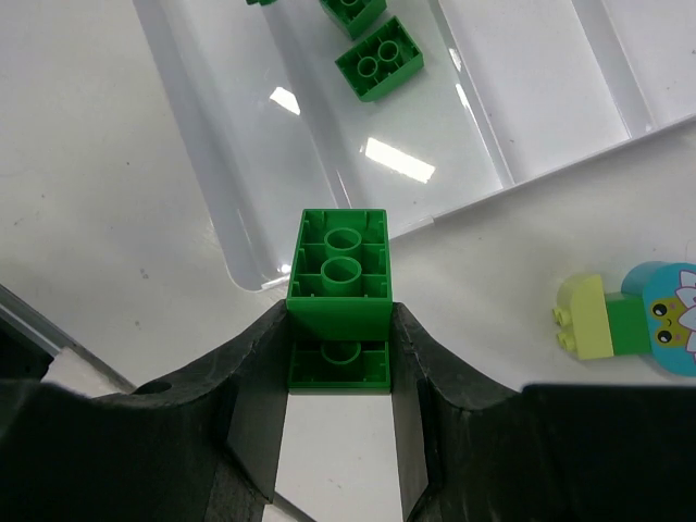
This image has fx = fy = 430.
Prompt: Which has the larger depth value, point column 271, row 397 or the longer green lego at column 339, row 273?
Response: The longer green lego at column 339, row 273

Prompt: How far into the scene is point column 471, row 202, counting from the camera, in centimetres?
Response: 28 centimetres

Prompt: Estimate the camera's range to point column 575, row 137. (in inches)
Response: 11 inches

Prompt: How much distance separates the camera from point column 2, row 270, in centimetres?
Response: 37 centimetres

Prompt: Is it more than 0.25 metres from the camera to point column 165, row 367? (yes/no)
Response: Yes

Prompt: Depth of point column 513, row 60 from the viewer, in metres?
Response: 0.28 metres

